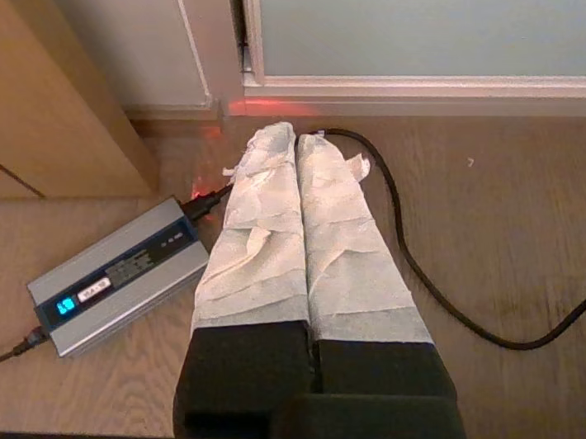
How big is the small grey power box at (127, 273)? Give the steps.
Real span ≈ 22.0 cm
Edges: (42, 325), (196, 232)
Span in pixels = √((196 − 42)² + (325 − 232)²) = 180 px
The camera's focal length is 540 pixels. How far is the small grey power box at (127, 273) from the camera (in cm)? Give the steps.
Depth = focal length × real span / span in pixels = 540 × 22.0 / 180 = 66.0 cm
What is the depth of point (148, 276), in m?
0.671
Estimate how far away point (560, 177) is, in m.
0.733
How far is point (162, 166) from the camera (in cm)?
77.7
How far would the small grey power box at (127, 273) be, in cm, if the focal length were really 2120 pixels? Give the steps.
Depth = focal length × real span / span in pixels = 2120 × 22.0 / 180 = 259.1 cm
